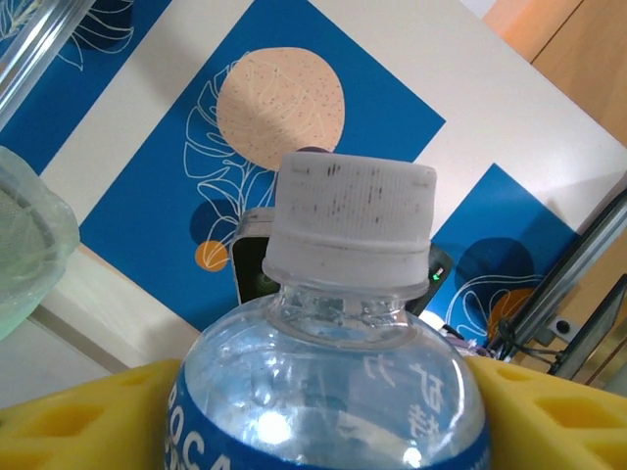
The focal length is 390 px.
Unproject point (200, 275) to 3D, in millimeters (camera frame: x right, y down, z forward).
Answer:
(-217, 79, 736)

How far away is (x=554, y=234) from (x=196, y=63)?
2.488 feet

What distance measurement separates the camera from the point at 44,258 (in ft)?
1.015

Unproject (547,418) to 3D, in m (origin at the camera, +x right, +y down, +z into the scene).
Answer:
(0.039, 0.031, 0.064)

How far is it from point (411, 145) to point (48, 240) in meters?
0.599

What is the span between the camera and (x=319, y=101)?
2.333 feet

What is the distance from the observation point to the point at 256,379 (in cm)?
6.9

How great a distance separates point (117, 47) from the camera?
68.1cm

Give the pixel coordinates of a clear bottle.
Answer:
(323,382)

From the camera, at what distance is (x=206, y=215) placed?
2.377ft

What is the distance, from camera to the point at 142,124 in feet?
2.297

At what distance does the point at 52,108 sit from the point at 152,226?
0.274 m

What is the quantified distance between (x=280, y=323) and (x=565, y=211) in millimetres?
841

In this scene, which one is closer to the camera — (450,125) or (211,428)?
(211,428)

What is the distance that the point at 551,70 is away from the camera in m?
0.907

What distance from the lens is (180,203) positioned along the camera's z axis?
0.720m

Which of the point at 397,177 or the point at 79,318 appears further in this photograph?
the point at 79,318
